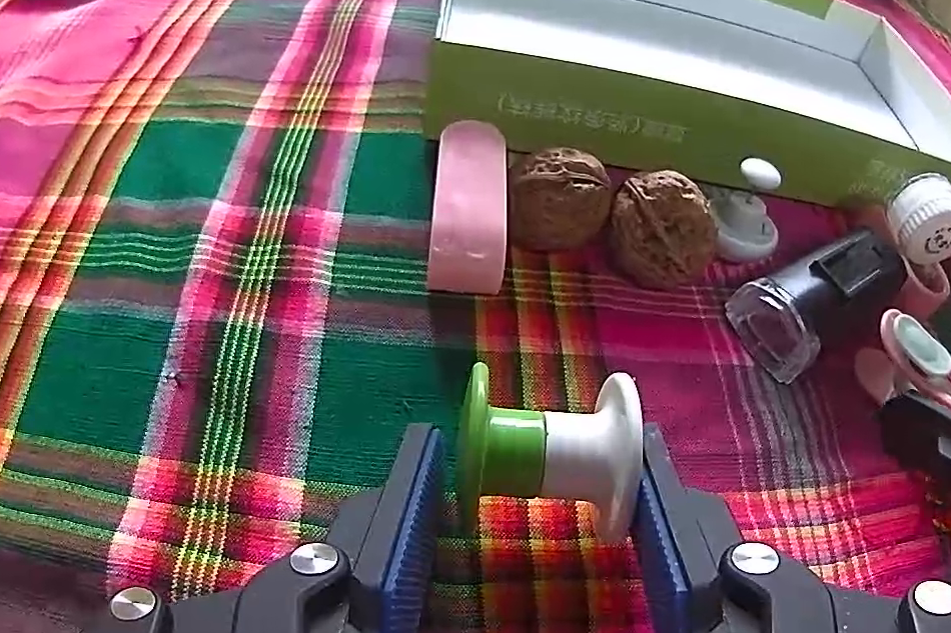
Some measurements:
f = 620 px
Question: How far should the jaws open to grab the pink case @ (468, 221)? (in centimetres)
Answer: 1.8 centimetres

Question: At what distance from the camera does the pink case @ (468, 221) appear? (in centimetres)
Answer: 14.4 centimetres

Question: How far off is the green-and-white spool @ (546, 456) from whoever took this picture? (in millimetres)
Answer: 106 millimetres

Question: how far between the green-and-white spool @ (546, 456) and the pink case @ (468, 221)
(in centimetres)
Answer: 6.1 centimetres

